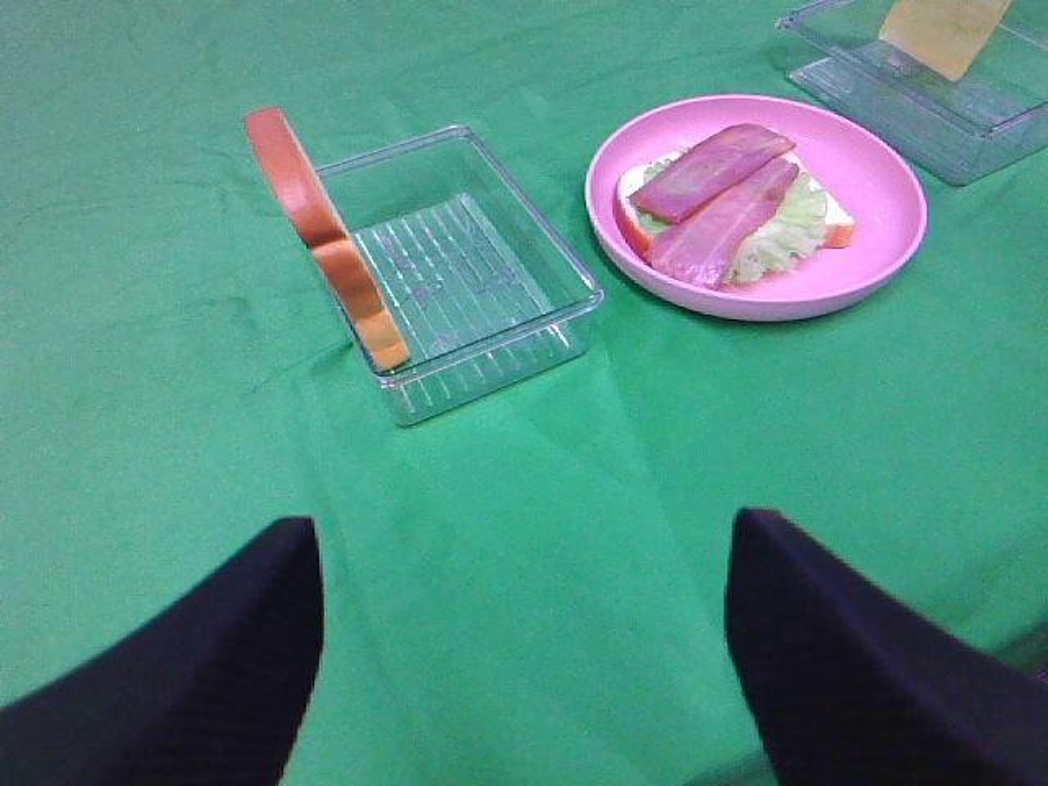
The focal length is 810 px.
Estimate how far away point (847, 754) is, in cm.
8.4
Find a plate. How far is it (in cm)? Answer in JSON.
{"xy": [863, 172], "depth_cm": 54.7}
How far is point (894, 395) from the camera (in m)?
0.445
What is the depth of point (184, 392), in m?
0.468
